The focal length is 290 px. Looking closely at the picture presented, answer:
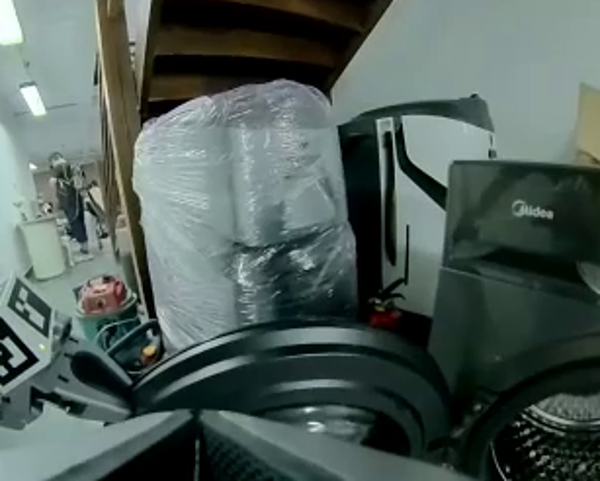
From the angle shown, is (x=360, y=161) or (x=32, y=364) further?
(x=360, y=161)

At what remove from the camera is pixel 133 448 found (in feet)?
0.206

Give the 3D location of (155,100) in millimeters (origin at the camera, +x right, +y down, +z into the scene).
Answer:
(-679, -722, 1284)

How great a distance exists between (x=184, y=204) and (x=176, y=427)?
2.432 feet

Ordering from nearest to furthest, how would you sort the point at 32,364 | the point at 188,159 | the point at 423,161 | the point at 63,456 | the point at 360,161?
the point at 63,456 → the point at 32,364 → the point at 188,159 → the point at 423,161 → the point at 360,161

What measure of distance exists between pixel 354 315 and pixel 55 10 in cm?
301.0

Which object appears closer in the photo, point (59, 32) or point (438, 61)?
point (438, 61)

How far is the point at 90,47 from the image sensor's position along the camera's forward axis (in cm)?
222.8

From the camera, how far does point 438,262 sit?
114.0 centimetres

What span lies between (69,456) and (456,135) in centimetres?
126.3

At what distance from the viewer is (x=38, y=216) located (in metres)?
2.838

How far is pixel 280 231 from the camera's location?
0.770 meters

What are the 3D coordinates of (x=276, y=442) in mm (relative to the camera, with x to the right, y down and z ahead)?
(-4, 61, 79)

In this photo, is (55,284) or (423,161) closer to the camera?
(423,161)

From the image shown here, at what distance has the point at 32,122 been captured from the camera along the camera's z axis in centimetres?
275.4

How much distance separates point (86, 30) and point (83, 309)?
2623 mm

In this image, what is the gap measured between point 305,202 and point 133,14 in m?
1.536

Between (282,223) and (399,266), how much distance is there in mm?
666

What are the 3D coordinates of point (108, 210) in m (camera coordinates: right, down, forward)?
(-2.037, -0.367, 2.731)

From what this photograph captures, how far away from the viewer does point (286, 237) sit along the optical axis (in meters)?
0.783

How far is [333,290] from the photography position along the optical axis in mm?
915

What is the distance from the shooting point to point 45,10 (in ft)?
4.778

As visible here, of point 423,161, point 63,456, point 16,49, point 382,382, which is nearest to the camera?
point 63,456
